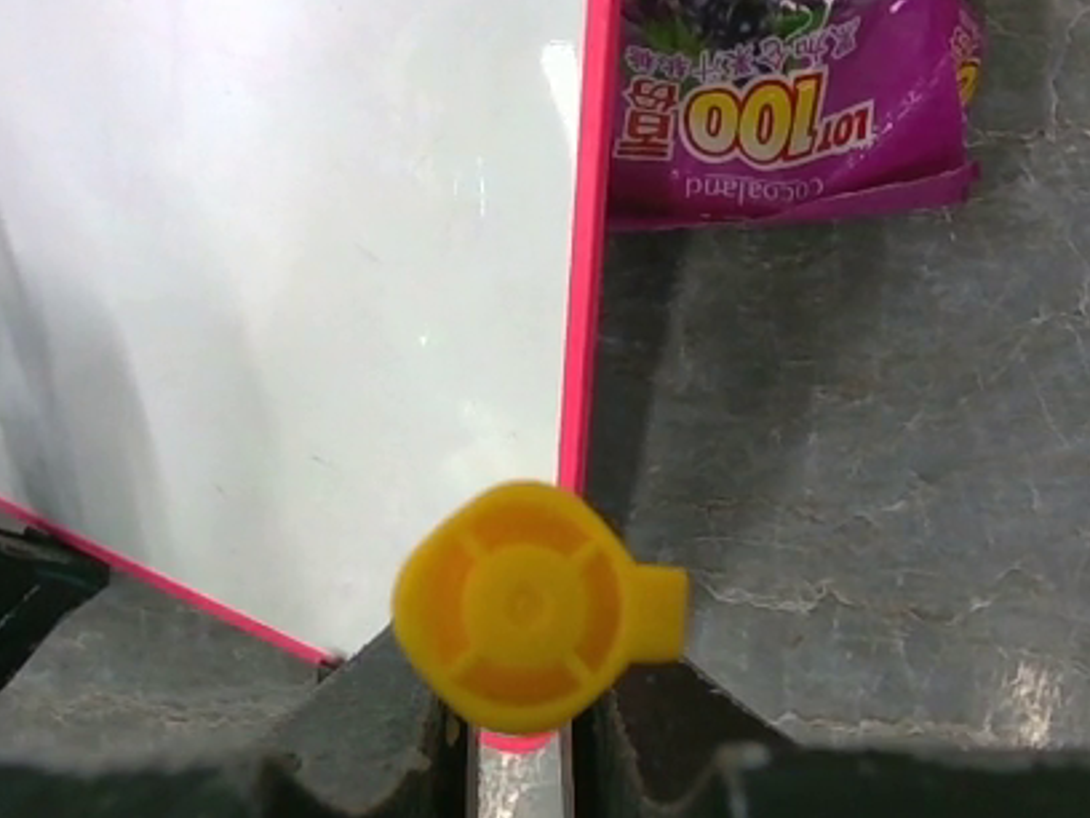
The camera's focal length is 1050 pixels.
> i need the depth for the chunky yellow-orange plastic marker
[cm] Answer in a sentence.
Seen from the camera, the chunky yellow-orange plastic marker lies at a depth of 8.4 cm.
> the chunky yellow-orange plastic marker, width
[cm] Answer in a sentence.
Side to side, the width of the chunky yellow-orange plastic marker is about 2.0 cm.
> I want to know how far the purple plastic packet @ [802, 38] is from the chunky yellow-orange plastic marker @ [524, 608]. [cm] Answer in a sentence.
Going straight from the purple plastic packet @ [802, 38] to the chunky yellow-orange plastic marker @ [524, 608] covers 26.8 cm.
